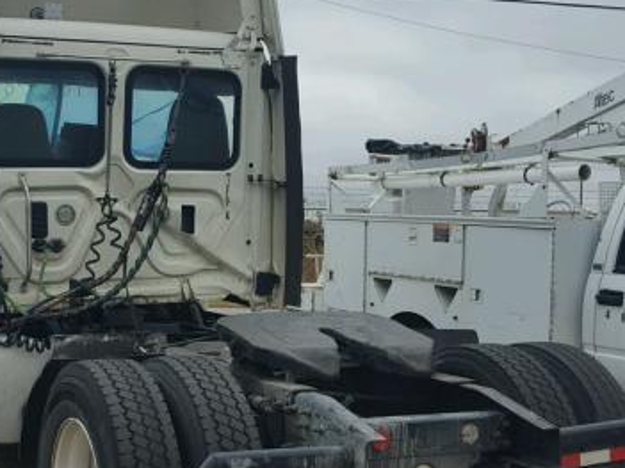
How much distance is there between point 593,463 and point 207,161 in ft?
11.2

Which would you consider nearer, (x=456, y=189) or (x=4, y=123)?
(x=4, y=123)

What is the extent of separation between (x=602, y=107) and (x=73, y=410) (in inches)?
261

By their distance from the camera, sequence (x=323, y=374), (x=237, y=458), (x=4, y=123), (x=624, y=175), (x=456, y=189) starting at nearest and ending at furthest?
(x=237, y=458)
(x=323, y=374)
(x=4, y=123)
(x=624, y=175)
(x=456, y=189)

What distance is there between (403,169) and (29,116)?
191 inches

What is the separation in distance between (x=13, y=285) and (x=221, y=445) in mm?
2721

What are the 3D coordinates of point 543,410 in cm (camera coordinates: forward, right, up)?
(478, 99, -76)

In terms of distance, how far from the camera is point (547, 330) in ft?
26.0

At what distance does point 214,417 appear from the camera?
13.8ft

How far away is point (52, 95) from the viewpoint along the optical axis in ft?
21.4

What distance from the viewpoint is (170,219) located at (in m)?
6.75

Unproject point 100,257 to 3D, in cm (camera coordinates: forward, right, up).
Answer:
(658, -130, -14)

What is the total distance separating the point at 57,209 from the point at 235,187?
1161 millimetres

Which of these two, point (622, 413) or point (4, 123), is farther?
point (4, 123)

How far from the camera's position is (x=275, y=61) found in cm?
687

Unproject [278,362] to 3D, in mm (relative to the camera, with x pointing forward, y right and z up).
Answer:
(4597, -144, -541)

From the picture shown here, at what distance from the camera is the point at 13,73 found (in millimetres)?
6405

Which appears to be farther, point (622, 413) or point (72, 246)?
point (72, 246)

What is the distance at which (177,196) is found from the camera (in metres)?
6.78

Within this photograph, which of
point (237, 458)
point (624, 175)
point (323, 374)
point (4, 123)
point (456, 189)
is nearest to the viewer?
point (237, 458)

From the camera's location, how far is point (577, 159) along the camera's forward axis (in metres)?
8.52

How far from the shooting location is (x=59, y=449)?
15.3 ft

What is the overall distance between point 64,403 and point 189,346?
1487 millimetres
